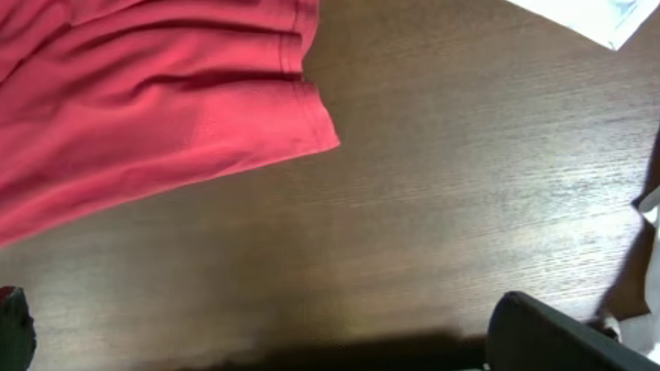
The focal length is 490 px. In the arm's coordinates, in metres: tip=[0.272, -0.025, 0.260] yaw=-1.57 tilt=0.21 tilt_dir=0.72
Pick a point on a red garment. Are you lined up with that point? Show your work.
Red garment: at (47, 15)
Spot straight below the gripper: (314, 85)
Gap right in the image ≈ -0.200 m
Gap up in the image ≈ 0.046 m
Image right, in the arm's axes = (cos(yaw), sin(yaw)) = (cos(-1.57), sin(-1.57)) = (0.001, -1.000)
Image up, in the arm's axes = (-sin(yaw), cos(yaw)) = (1.000, 0.001)
Move = gap right × image right + gap up × image up = -0.200 × (0.001, -1.000) + 0.046 × (1.000, 0.001) = (0.046, 0.200) m
Target = tip + move = (0.272, -0.025) + (0.046, 0.200) = (0.318, 0.175) m
Length of the move = √(0.046² + 0.200²) = 0.205 m
Lined up (within 0.02 m)? 0.205 ≥ 0.02, so no
